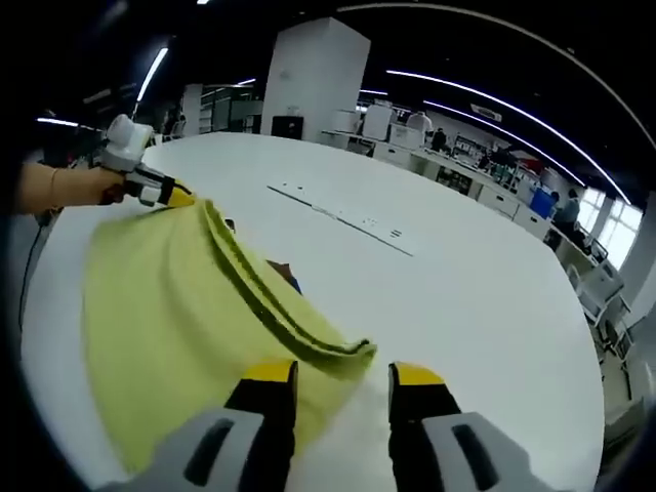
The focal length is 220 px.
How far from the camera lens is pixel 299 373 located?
0.382ft

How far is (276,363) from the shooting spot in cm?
9.5

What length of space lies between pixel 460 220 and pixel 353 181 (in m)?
0.268

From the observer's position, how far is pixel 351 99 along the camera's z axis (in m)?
2.522

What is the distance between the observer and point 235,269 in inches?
6.47

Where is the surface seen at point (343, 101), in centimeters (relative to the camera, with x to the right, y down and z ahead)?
(7.0, -227.6, 246.3)

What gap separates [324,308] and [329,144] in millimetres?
2861

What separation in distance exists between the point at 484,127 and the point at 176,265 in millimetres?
6684

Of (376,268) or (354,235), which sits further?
(354,235)

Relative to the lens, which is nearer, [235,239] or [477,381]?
[477,381]

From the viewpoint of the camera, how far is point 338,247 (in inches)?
9.98

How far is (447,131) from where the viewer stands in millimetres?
4644

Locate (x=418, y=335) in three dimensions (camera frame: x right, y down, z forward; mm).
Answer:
(68, 63, 168)

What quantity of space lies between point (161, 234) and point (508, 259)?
0.572m

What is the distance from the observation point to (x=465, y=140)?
175.68 inches

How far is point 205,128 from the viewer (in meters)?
4.164

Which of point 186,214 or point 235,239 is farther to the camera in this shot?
point 186,214
